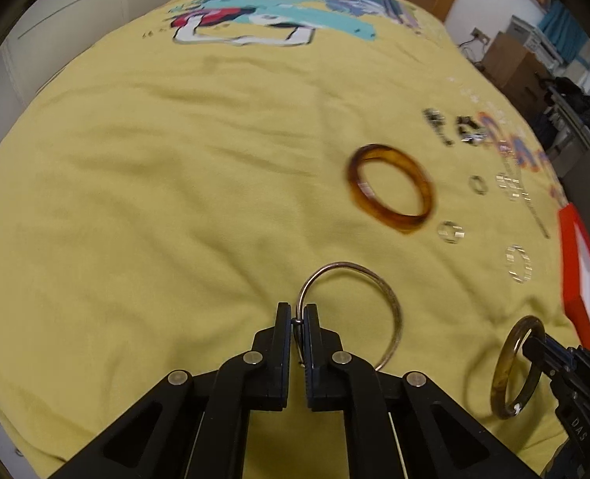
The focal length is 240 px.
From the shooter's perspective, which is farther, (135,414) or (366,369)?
(366,369)

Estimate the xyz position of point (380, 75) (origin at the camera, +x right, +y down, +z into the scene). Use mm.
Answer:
(111, -216, 248)

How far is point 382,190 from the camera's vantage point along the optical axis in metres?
0.167

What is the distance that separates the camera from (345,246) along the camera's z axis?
0.480ft

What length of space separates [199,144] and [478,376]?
27.3cm

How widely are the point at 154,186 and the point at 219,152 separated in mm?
53

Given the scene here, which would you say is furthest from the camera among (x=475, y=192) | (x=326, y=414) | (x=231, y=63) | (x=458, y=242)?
(x=231, y=63)

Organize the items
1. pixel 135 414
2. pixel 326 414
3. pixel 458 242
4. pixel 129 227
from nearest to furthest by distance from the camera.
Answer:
1. pixel 135 414
2. pixel 326 414
3. pixel 129 227
4. pixel 458 242

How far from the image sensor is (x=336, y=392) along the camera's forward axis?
0.062 meters

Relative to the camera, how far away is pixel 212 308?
12.5cm

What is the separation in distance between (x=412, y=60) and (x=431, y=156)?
12.89 inches

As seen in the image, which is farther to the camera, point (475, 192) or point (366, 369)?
point (475, 192)

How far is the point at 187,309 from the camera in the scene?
122 millimetres

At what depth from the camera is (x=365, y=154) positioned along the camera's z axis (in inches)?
6.85

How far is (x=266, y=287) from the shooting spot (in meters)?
0.133

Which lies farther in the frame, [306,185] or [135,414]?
[306,185]

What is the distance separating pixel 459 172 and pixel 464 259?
0.317ft

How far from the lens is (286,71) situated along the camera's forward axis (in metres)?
0.217

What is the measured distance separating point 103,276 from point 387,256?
0.607 ft

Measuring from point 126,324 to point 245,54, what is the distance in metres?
0.308

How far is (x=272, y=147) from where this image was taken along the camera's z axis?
0.552ft

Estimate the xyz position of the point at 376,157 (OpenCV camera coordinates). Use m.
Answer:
(0.066, -0.067, 0.179)

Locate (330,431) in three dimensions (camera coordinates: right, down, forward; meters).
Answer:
(0.020, 0.106, 0.101)
